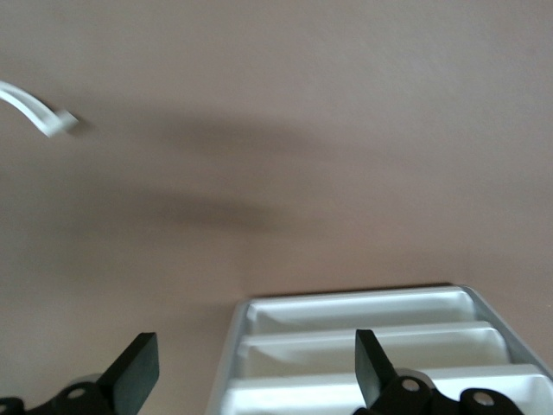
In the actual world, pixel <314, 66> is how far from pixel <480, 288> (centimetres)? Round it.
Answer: The distance is about 33 centimetres.
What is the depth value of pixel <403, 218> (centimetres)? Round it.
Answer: 38 centimetres from the camera.
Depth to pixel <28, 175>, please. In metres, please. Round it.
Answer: About 0.38 metres from the camera.
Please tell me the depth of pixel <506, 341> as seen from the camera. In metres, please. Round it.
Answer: Roughly 0.31 metres.
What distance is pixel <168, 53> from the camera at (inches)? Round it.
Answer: It's 13 inches away.
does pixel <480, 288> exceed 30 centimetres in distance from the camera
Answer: Yes.
